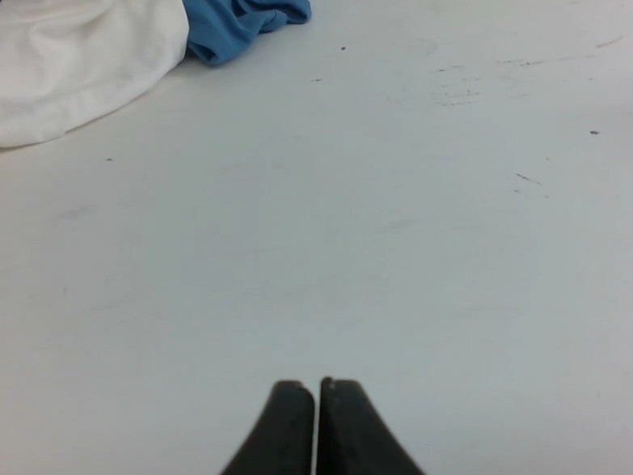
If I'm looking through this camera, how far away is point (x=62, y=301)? 12.7 inches.
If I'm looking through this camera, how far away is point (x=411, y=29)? 20.6 inches.
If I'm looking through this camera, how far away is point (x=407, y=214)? 14.2 inches.
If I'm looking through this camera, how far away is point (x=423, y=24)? 20.8 inches.
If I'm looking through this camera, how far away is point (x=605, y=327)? 11.9 inches.
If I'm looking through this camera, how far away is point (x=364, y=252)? 13.4 inches.
